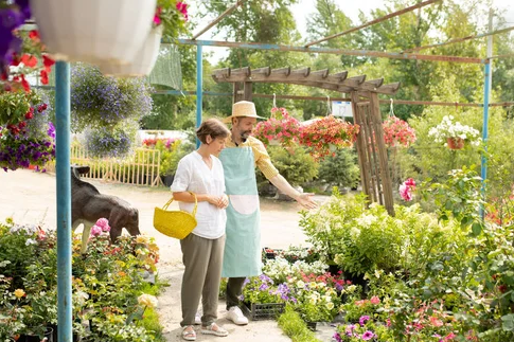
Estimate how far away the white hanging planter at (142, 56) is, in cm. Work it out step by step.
Opposite edges: (100, 71), (162, 27)
Physical size ≈ 15.3 cm
Apparent size = √((162 − 100)² + (71 − 27)²) = 76 px
Focal length ≈ 570 px
Depth = focal length × physical size ÷ apparent size = 570 × 15.3 ÷ 76 = 114.8 cm
